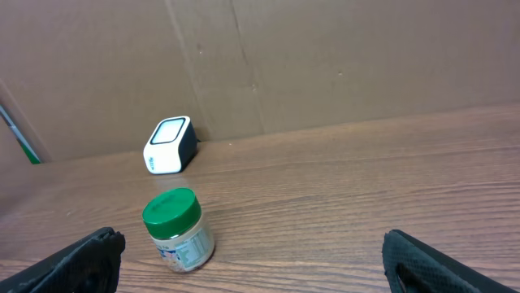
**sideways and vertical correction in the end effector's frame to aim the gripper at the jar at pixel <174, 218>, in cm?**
Aligning the claw with the jar at pixel <174, 218> in the gripper's own frame takes 9.3 cm to the left and 12.3 cm down.

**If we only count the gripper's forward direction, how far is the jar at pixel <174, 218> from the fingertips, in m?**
To be level with the jar at pixel <174, 218>, the gripper must still advance 0.159 m.

